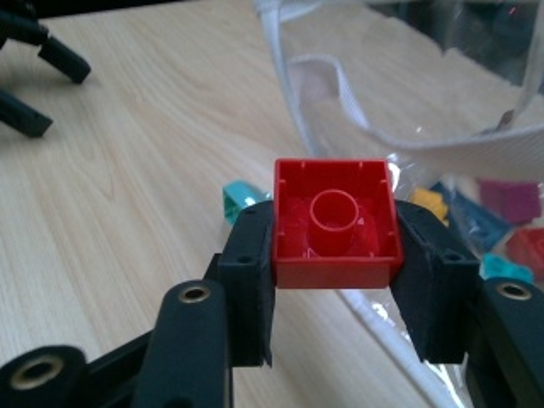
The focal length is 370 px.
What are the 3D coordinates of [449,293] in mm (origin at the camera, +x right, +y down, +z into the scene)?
(35, 18, 71)

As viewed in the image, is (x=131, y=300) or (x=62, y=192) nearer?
(x=131, y=300)

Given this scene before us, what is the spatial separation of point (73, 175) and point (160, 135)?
0.075 meters

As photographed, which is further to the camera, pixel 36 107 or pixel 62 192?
pixel 36 107

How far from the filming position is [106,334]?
8.19 inches

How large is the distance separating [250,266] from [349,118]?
0.118m

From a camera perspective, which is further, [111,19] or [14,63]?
[111,19]

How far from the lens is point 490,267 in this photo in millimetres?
236

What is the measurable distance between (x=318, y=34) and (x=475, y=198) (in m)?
0.185

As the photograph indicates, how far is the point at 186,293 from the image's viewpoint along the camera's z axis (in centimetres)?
7.0

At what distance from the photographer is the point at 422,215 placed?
0.090m

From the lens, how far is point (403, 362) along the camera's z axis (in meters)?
0.202

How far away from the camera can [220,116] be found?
0.349m

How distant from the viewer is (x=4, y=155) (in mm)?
297

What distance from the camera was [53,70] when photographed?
38.5 centimetres

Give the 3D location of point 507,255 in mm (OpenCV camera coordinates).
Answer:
(170, 37, 252)

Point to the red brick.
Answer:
(334, 223)

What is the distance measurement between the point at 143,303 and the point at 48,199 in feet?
0.370
